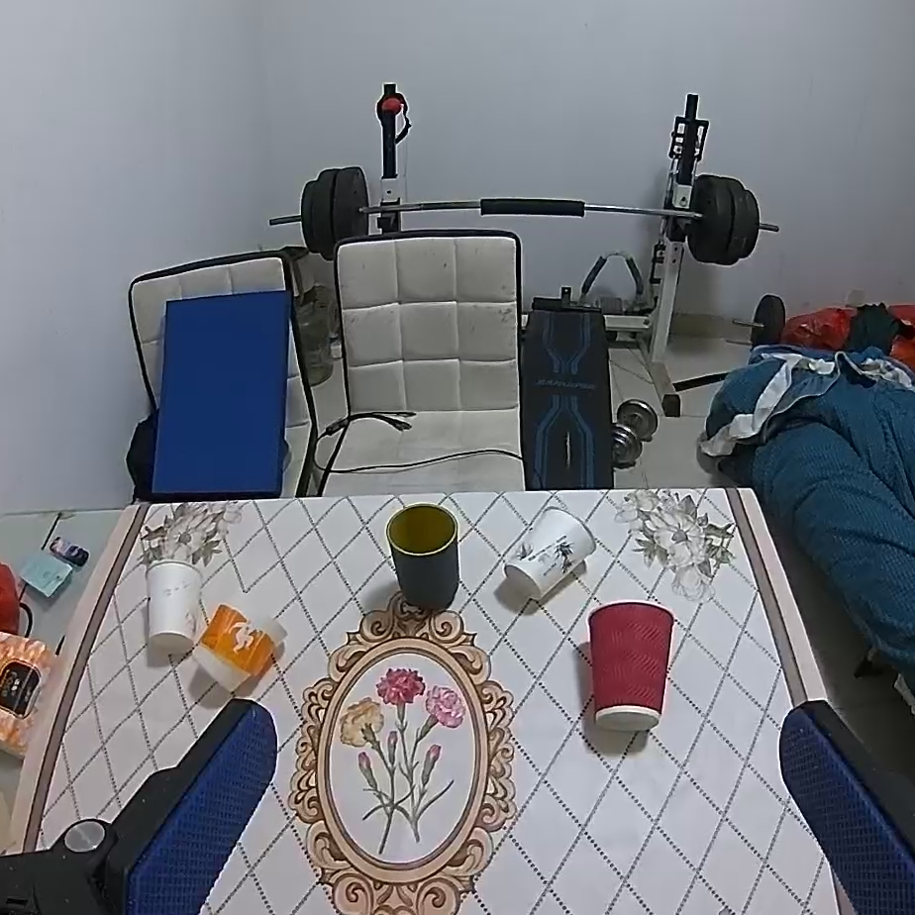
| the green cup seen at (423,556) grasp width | 65 mm |
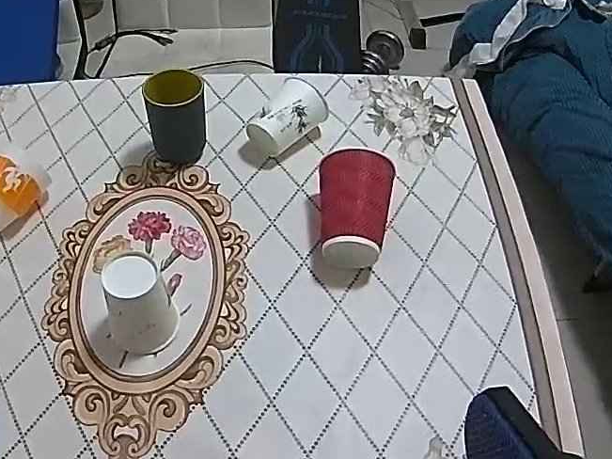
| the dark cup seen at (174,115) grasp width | 65 mm |
